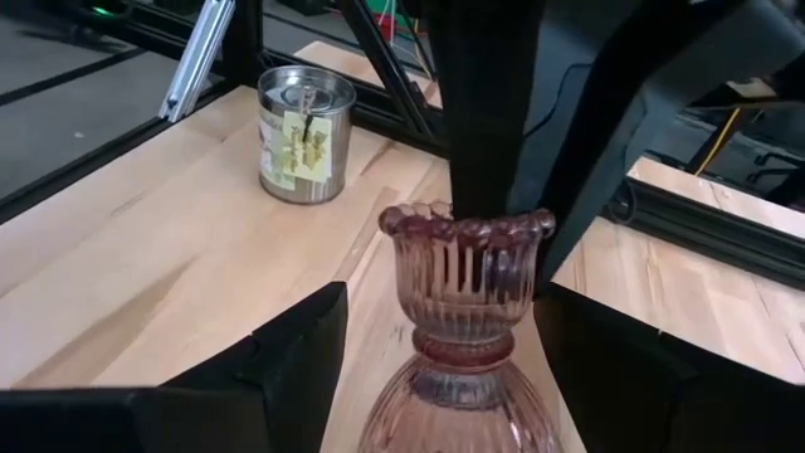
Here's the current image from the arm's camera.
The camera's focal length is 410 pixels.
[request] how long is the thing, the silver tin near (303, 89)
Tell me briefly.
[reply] Measured along its longest side, the silver tin near (303, 89) is about 4.4 inches.
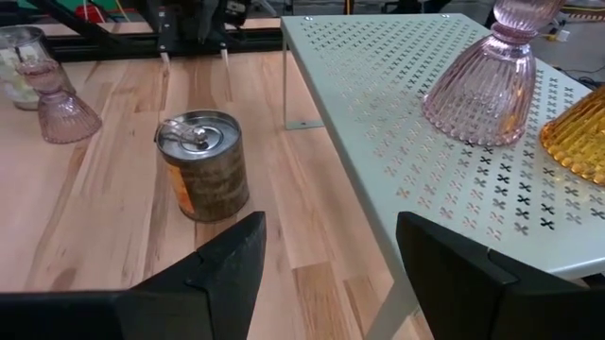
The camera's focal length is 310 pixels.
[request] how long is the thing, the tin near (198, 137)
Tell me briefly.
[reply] Measured along its longest side, the tin near (198, 137) is about 4.4 inches.
